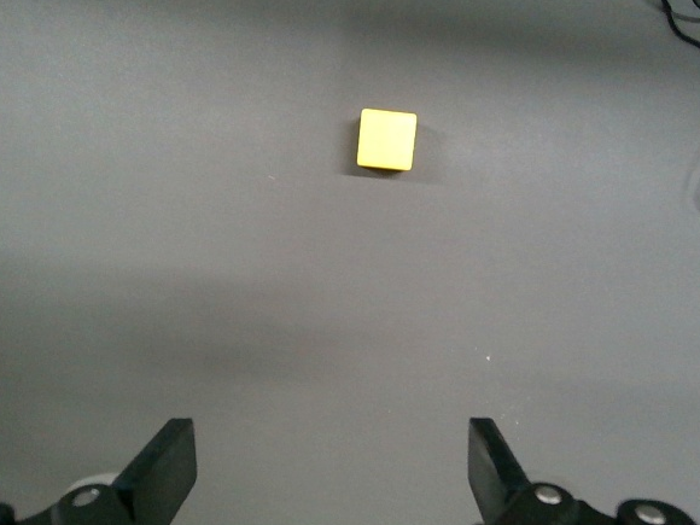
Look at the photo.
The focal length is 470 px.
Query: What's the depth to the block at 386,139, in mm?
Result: It's 422 mm away.
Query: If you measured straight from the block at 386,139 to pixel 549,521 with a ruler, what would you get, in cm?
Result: It's about 36.7 cm.
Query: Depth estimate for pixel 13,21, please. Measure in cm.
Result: The depth is 46.0 cm.
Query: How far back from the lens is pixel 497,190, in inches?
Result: 18.8 in, roughly.
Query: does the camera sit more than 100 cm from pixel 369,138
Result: no
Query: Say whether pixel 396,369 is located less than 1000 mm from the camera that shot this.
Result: yes
